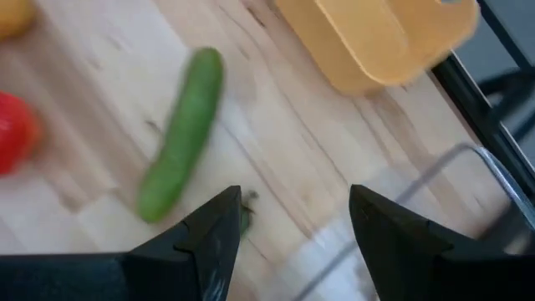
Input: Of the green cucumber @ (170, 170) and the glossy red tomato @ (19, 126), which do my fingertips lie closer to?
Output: The green cucumber.
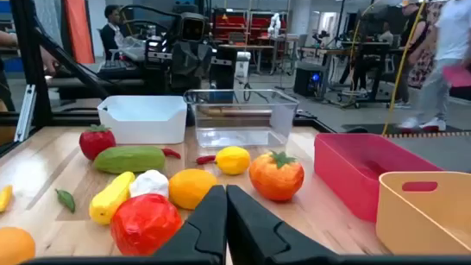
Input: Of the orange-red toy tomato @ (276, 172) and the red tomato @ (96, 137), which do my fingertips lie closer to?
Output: The orange-red toy tomato.
